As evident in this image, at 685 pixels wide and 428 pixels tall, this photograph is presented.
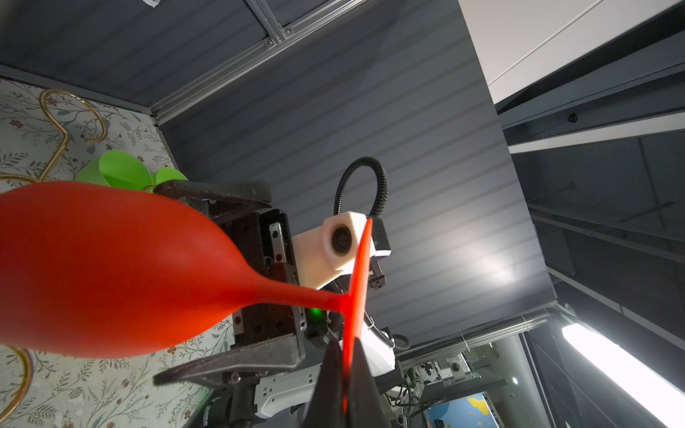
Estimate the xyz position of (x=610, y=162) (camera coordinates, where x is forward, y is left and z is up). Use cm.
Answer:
(243.1, -272.3, 49.1)

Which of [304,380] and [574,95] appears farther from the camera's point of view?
[574,95]

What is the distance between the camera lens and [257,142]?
766 mm

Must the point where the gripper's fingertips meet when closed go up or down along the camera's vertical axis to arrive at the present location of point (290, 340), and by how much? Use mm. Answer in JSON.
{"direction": "down", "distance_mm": 32}

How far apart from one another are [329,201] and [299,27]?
0.476 meters

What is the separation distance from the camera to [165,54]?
597 mm

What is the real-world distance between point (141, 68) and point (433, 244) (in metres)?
0.917

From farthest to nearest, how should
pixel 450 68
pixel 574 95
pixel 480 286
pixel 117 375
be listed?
pixel 574 95 > pixel 480 286 > pixel 450 68 > pixel 117 375

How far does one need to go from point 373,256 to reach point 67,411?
535 mm

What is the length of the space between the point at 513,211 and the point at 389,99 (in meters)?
0.478

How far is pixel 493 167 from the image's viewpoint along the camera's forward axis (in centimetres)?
69.6

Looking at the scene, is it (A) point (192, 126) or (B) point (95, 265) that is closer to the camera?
(B) point (95, 265)

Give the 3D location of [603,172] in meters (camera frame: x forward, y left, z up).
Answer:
(2.526, -2.757, 0.415)

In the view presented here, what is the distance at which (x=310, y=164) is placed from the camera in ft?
2.485

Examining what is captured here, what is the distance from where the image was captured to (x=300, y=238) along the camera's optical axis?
0.210 meters

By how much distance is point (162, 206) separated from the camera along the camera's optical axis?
0.374 feet

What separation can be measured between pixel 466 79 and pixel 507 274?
1.824ft

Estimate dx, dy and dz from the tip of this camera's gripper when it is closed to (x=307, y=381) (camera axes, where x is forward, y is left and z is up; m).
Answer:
(0.399, 0.073, -0.273)

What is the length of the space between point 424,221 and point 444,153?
196mm

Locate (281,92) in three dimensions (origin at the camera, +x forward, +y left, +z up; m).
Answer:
(0.736, 0.187, 0.349)

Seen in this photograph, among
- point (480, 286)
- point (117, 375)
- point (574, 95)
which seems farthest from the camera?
point (574, 95)

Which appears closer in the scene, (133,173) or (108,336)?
(108,336)

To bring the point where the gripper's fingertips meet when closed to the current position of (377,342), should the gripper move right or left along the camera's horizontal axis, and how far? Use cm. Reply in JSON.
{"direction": "right", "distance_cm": 6.1}

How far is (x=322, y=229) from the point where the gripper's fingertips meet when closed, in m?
0.091

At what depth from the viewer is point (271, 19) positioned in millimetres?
612

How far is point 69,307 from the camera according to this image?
8.8 cm

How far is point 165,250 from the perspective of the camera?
0.331 ft
